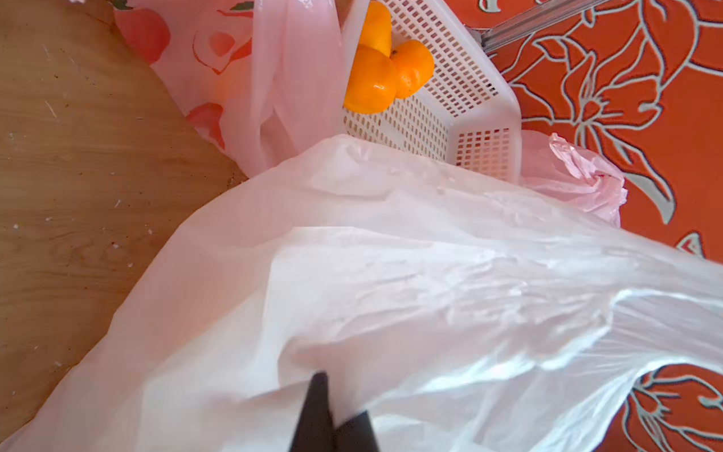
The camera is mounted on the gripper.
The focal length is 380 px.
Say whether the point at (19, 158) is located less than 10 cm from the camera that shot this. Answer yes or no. No.
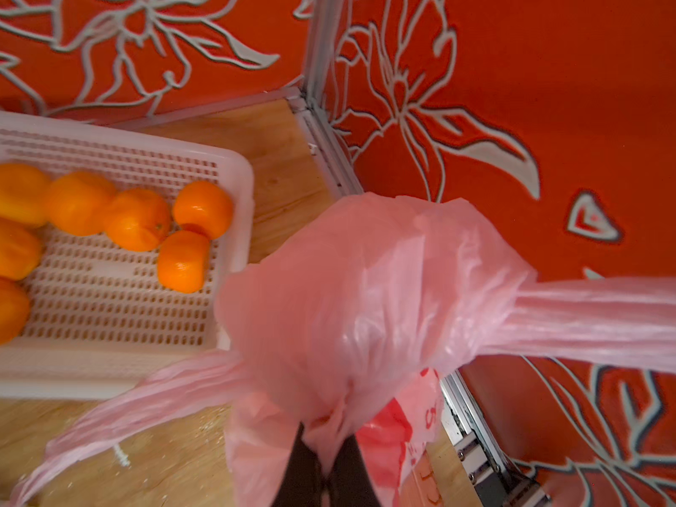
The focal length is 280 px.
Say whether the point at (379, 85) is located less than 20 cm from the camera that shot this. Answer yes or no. No.
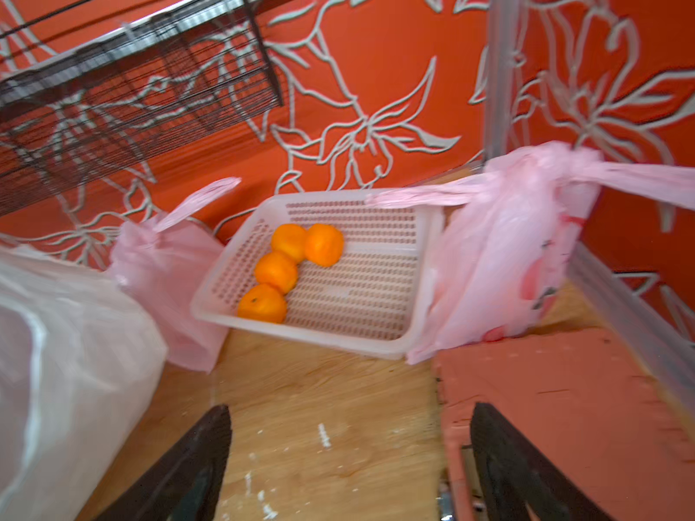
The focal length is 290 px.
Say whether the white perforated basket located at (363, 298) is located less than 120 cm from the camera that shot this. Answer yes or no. Yes.
